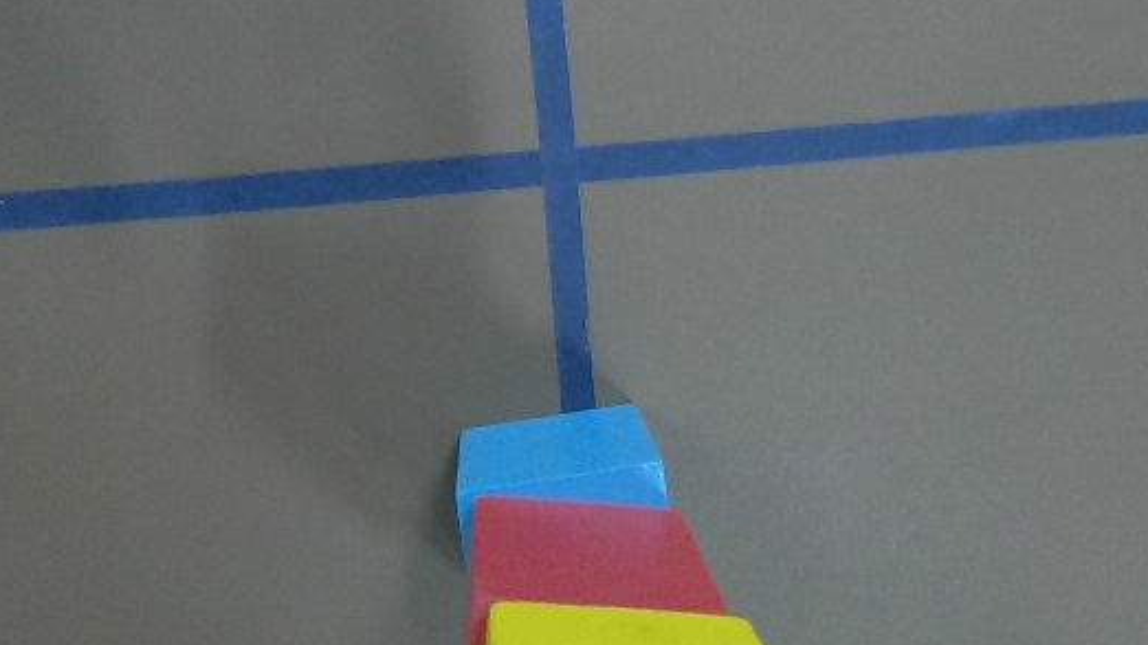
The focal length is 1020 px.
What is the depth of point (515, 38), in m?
0.277
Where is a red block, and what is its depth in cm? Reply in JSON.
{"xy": [539, 549], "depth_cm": 20.9}
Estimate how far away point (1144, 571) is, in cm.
30.9
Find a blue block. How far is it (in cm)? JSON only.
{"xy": [592, 454], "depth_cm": 25.2}
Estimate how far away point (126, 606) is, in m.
0.281
